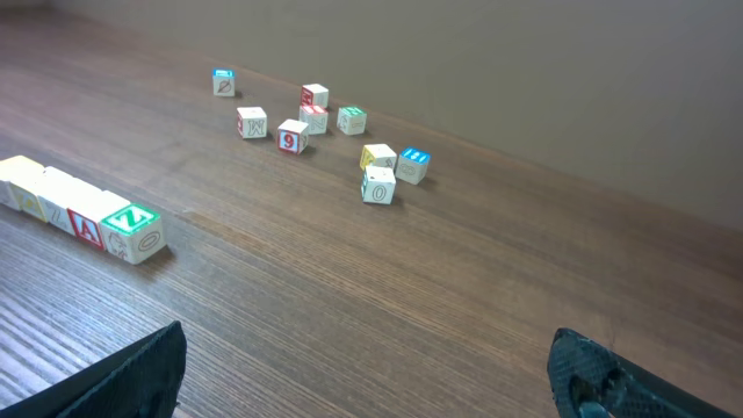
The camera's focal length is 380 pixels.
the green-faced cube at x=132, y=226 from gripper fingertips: 0.249 m
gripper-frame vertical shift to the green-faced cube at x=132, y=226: down by 0.055 m
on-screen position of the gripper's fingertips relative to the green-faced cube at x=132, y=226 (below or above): below
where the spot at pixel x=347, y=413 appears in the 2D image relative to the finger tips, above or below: below
